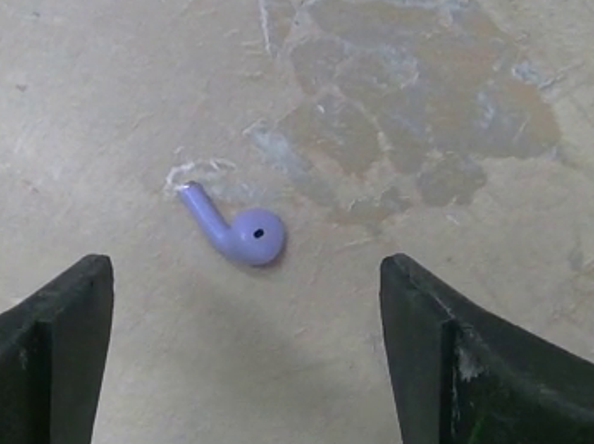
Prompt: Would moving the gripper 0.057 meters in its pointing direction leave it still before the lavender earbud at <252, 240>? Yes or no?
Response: No.

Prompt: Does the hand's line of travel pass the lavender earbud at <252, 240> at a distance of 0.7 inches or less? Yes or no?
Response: No.

